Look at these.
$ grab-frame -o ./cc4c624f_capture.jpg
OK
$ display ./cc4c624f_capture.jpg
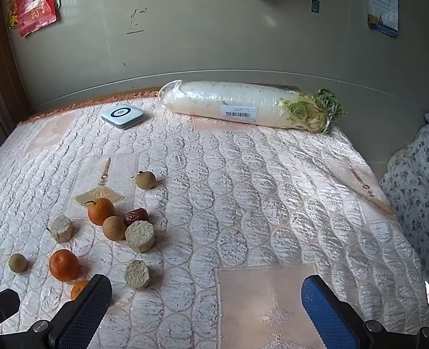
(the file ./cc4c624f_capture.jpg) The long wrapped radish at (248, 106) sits 14.4 inches from the camera.
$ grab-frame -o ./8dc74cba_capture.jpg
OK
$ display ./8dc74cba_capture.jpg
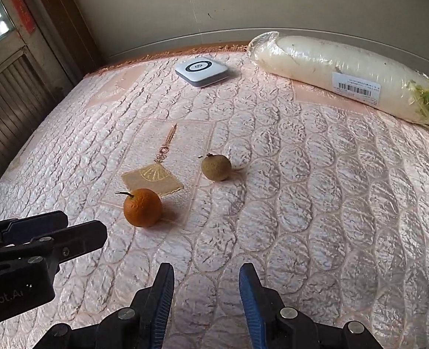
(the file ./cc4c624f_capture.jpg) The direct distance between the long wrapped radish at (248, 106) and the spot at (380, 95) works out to 32.5 inches.
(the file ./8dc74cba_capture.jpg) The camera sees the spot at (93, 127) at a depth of 12.8 inches.
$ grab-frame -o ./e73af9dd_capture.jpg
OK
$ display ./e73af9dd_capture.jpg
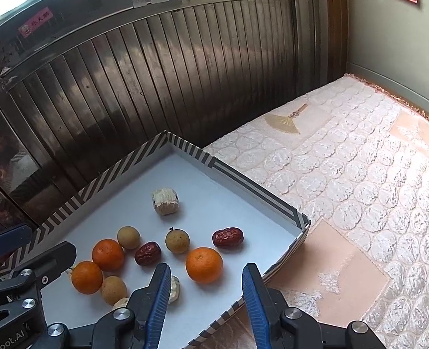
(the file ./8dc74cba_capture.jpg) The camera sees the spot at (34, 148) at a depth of 14.3 inches.
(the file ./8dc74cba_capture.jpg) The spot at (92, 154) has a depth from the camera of 10.8 inches.
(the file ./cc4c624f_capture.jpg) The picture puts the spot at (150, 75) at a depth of 26.9 inches.
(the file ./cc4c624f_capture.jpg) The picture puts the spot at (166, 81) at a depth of 27.7 inches.
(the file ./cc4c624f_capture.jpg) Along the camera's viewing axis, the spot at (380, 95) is 30.2 inches out.
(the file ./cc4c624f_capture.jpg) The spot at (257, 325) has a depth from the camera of 6.4 inches.
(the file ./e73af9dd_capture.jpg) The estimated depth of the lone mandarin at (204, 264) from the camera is 6.9 inches.
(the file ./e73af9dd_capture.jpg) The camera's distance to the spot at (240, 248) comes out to 8.1 inches.
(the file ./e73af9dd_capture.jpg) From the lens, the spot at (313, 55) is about 22.0 inches away.
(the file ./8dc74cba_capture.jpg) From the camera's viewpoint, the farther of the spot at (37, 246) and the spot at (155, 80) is the spot at (155, 80).
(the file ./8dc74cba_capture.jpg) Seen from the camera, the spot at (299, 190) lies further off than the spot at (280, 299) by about 3.9 inches.
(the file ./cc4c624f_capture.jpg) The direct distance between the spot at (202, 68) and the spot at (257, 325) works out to 28.3 inches.
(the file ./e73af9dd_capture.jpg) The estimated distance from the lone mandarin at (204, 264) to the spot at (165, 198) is 3.4 inches.
